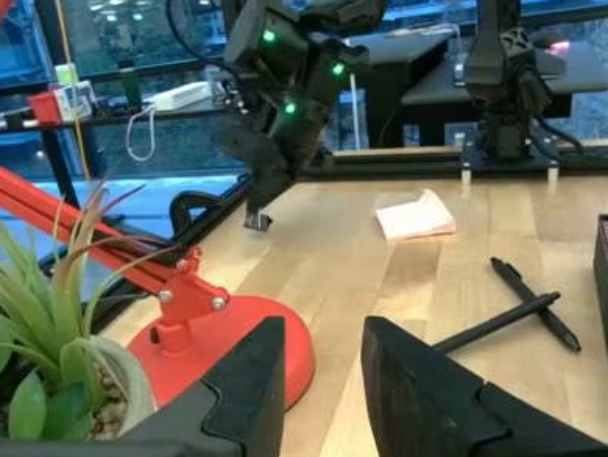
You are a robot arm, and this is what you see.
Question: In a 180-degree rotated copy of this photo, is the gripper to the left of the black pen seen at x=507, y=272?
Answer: no

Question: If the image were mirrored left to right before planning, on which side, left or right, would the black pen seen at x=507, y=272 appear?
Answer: left

